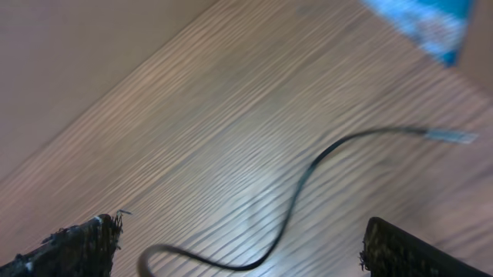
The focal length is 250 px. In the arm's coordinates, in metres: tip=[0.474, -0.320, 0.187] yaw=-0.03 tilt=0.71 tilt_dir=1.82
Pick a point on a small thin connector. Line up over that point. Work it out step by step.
Small thin connector: at (456, 137)
Spot straight below the gripper: (285, 210)
Offset right in the picture ≈ 0.174 m
Offset up in the picture ≈ 0.073 m
Picture right, in the arm's axes = (cos(yaw), sin(yaw)) = (cos(-0.03), sin(-0.03)) = (1.000, -0.030)
Picture up, in the arm's axes = (-sin(yaw), cos(yaw)) = (0.030, 1.000)
Move = offset right × picture right + offset up × picture up = 0.174 × (1.000, -0.030) + 0.073 × (0.030, 1.000) = (0.176, 0.068) m
Goal = tip + move = (0.474, -0.320) + (0.176, 0.068) = (0.650, -0.252) m
Distance to move = √(0.176² + 0.068²) = 0.189 m
Lined up already (within 0.02 m)? 0.189 ≥ 0.02, so no
